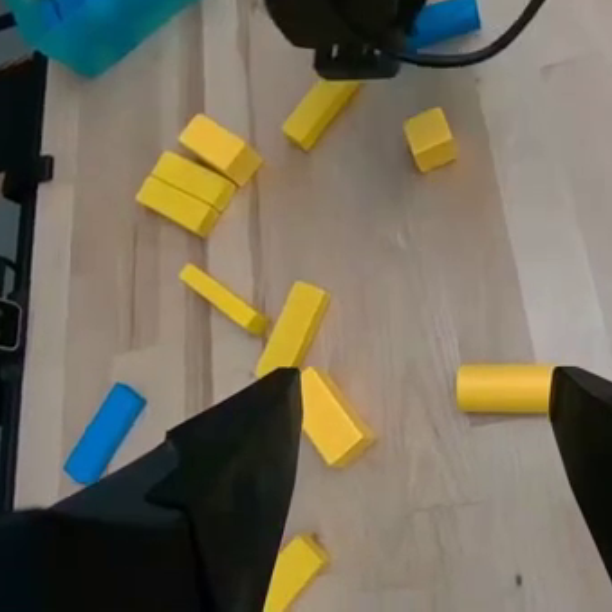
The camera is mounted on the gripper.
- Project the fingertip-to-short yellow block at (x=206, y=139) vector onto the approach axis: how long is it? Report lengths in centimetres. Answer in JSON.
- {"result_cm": 38.6}
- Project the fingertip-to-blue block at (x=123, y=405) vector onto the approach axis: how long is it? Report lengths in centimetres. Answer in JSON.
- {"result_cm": 28.7}
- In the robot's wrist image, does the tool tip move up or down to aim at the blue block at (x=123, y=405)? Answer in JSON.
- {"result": "down"}
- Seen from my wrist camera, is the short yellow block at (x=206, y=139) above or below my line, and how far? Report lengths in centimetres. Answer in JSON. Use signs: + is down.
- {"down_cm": -0.4}
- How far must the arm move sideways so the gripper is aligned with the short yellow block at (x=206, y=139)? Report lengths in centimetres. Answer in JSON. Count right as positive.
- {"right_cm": -14.8}
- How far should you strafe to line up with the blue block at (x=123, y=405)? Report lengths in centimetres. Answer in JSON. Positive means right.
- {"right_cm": -20.3}
